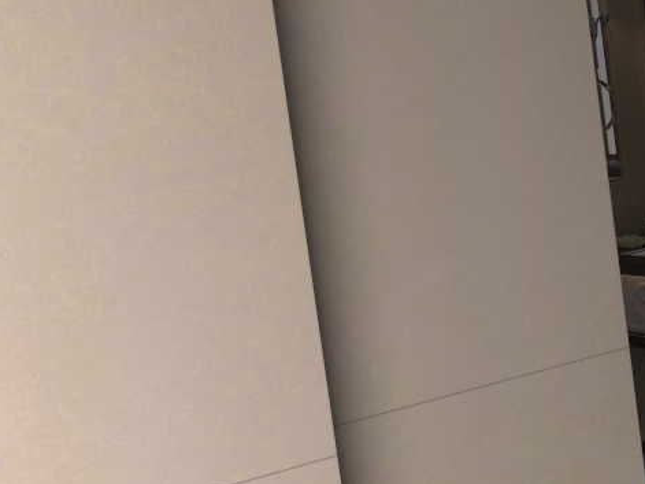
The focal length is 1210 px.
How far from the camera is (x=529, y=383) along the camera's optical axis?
151 cm

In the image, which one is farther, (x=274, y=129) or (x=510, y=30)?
(x=510, y=30)

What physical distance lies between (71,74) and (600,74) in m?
4.00

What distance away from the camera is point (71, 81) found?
1.16m

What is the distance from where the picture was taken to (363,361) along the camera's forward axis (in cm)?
142

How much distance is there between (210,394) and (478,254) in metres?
0.41

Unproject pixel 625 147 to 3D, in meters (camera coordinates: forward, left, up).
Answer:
(4.96, -1.26, 0.39)

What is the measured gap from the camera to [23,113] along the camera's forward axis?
3.76 feet

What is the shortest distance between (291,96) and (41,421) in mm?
449

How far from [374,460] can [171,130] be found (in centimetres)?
48

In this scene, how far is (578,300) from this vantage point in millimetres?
1541

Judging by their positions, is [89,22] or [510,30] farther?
[510,30]

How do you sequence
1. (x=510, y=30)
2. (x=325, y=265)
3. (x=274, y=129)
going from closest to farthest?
1. (x=274, y=129)
2. (x=325, y=265)
3. (x=510, y=30)

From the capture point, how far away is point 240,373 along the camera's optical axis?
48.8 inches

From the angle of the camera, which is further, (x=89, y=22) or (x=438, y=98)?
(x=438, y=98)

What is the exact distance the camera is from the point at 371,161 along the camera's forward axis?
55.7 inches

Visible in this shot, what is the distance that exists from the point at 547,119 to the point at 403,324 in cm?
32

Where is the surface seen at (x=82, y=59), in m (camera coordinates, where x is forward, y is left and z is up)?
(1.16, 0.22, 0.17)

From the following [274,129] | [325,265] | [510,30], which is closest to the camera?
[274,129]

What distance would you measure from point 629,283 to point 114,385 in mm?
3534

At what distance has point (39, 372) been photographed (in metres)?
1.16

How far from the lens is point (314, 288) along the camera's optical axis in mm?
1391

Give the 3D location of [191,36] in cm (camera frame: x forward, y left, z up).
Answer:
(121, 13, 20)
